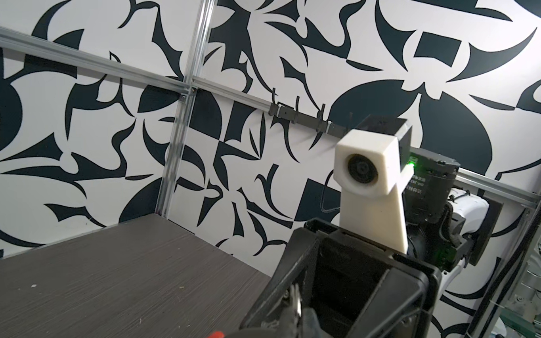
As for the point at x=201, y=66 and the point at x=57, y=90, the farther away is the point at x=201, y=66.
The straight-line distance between the point at x=452, y=318 and the point at x=201, y=66 is 102 cm.
Looking through the camera, the point at x=172, y=75 is about 87 cm away.
Between the point at x=259, y=325 and the point at x=80, y=117, the one that comes first in depth is the point at x=259, y=325.
Of the point at x=336, y=237 and the point at x=452, y=318, the one sitting further away is the point at x=452, y=318.
Between the point at x=57, y=90 and the point at x=80, y=117, the distance is 7 cm.
